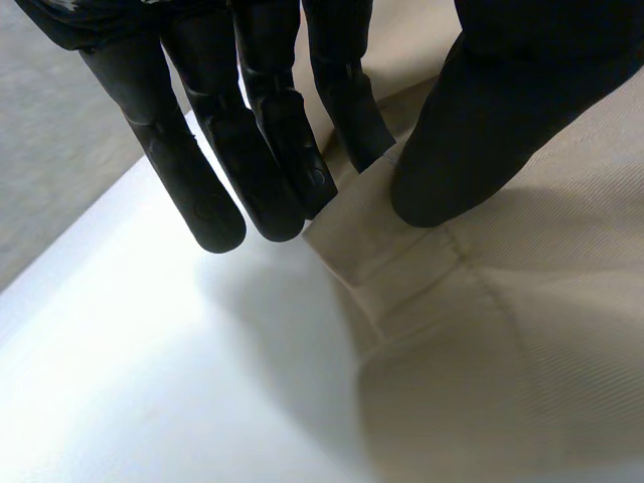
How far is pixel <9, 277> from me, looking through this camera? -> 16.8 inches
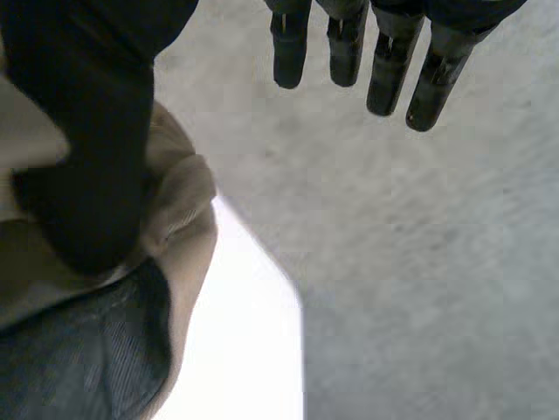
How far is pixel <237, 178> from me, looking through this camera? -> 22.3 inches
